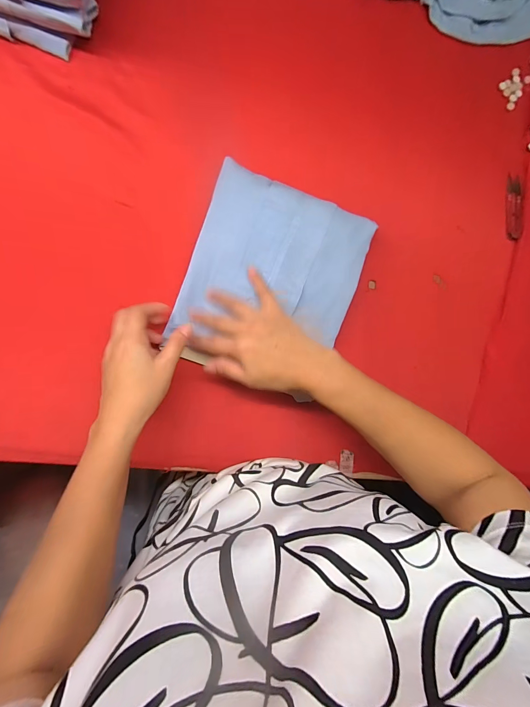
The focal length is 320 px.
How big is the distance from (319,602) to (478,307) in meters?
0.446

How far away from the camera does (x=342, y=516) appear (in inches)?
8.99

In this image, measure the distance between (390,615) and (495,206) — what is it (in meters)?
0.549

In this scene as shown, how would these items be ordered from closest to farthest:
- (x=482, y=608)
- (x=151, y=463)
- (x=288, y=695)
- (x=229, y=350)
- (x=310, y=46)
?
(x=288, y=695) < (x=482, y=608) < (x=229, y=350) < (x=151, y=463) < (x=310, y=46)

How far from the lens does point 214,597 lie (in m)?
0.193

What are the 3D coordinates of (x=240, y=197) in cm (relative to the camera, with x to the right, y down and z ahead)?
(-2.9, -18.2, 37.5)

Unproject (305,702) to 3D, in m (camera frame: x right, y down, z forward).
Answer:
(0.018, 0.155, 0.143)

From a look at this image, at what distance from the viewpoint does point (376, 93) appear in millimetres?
458

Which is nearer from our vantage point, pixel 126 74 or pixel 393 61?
pixel 126 74

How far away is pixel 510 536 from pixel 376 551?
4.72 inches

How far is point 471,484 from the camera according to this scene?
297 mm

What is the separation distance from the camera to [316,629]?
0.565 ft

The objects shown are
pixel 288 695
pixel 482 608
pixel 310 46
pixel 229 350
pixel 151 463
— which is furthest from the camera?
pixel 310 46

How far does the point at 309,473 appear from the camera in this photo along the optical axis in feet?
1.073

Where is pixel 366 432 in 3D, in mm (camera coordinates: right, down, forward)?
(105, 81, 330)

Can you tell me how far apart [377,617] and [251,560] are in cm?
8.1

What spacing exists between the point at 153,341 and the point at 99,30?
1.300 ft

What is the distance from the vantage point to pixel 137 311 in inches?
13.12

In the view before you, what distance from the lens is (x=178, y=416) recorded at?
40.2 cm

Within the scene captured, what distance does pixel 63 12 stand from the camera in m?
0.352

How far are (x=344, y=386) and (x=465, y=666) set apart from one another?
20.8 centimetres

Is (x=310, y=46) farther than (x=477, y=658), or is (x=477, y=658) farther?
(x=310, y=46)

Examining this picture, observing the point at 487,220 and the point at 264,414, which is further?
the point at 487,220
